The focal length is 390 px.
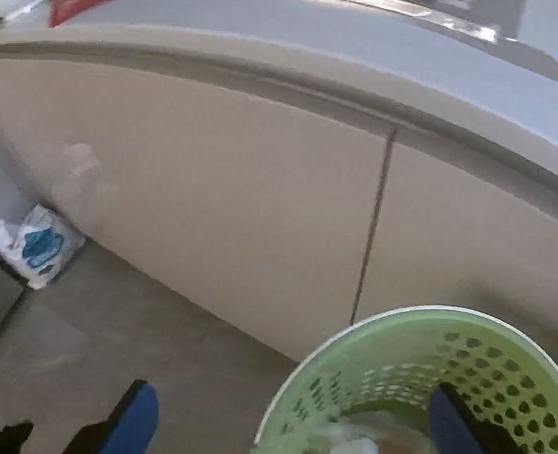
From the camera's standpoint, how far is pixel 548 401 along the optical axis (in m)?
0.24

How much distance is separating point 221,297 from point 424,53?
69.2cm

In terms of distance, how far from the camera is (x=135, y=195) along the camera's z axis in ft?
2.05

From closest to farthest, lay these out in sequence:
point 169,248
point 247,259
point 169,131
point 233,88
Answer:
1. point 233,88
2. point 169,131
3. point 247,259
4. point 169,248

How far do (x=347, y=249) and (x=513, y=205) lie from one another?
188 mm

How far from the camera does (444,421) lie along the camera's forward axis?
0.297 feet

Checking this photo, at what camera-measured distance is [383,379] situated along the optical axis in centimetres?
38.4

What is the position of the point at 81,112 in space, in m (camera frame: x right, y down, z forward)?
(-0.277, -0.171, 0.481)

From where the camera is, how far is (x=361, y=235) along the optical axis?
352mm

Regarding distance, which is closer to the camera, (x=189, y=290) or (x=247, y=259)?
(x=247, y=259)

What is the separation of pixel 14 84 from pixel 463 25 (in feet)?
2.20

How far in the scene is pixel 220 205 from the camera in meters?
0.47

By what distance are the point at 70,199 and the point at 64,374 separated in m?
0.53

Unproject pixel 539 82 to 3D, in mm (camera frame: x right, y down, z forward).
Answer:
(166, -102, 198)

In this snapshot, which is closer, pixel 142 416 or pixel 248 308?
pixel 142 416

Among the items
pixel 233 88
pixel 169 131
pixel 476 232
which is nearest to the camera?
pixel 476 232

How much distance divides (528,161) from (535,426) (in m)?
0.24

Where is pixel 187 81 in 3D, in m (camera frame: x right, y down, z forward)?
(-0.079, -0.128, 0.314)

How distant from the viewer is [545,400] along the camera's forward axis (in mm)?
247

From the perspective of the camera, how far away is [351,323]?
20.50 inches

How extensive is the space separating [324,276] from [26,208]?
1.13 m

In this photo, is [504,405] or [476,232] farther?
[504,405]

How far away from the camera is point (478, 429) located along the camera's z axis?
76 mm
